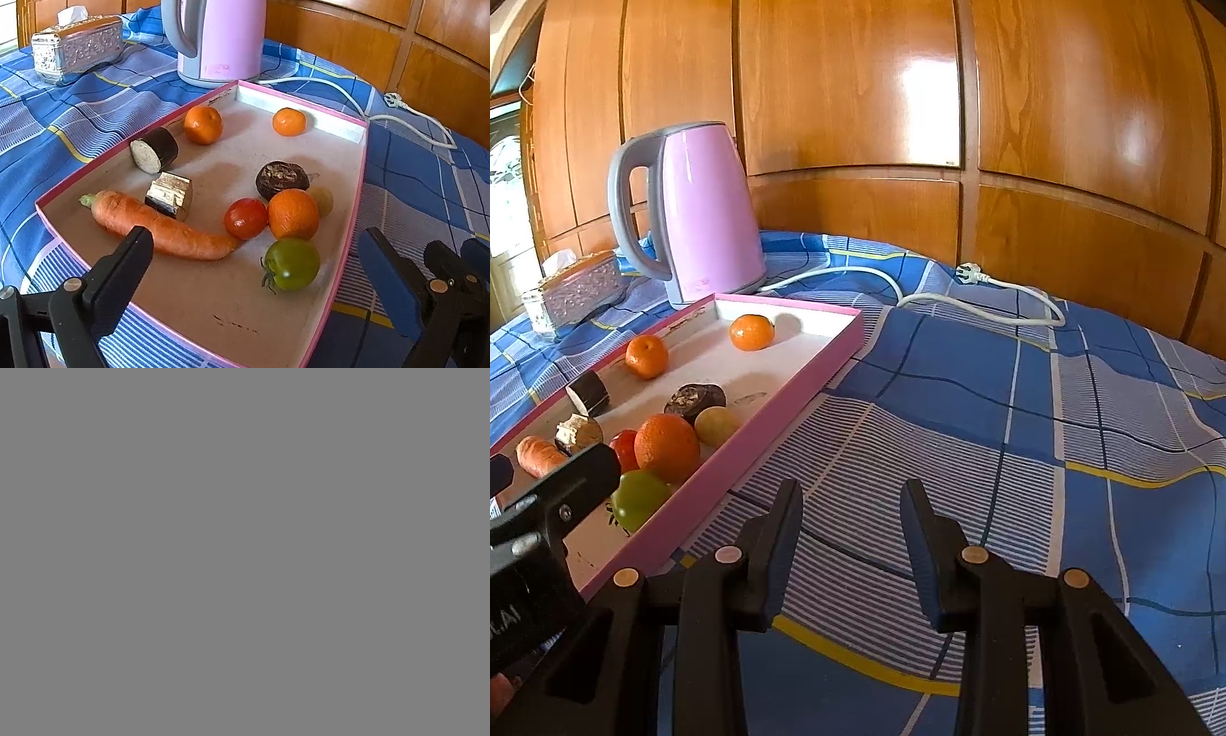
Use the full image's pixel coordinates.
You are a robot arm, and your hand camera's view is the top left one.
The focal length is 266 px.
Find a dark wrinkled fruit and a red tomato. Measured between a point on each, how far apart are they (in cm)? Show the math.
Dark wrinkled fruit: at (282, 180), depth ~ 20.9 cm
Red tomato: at (245, 217), depth ~ 16.8 cm
Difference in the image plane ~ 3.4 cm
Depth difference = 20.9 - 16.8 = 4.1 cm
Distance = sqrt(difference in the image plane**2 + depth difference**2) = sqrt(3.4**2 + 4.1**2) = 5.3 cm
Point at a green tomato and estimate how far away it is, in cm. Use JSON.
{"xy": [292, 264], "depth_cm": 14.0}
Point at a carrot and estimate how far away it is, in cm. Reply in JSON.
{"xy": [158, 227], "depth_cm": 14.7}
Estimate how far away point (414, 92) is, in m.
0.481
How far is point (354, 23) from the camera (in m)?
0.470
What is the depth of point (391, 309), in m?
0.069
